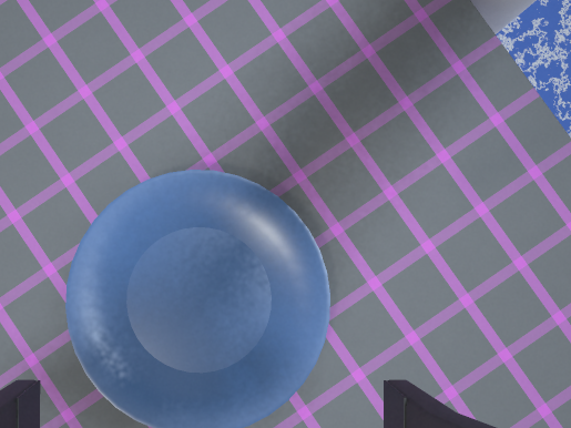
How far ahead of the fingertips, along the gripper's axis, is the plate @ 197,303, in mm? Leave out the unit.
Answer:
204
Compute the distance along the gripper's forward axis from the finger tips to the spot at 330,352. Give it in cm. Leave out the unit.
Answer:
20.2
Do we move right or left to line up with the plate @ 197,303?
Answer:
left
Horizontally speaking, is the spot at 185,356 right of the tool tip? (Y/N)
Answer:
N
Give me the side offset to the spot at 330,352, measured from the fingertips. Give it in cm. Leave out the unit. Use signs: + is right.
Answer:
8.5
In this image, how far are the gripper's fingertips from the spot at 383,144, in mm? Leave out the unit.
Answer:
270
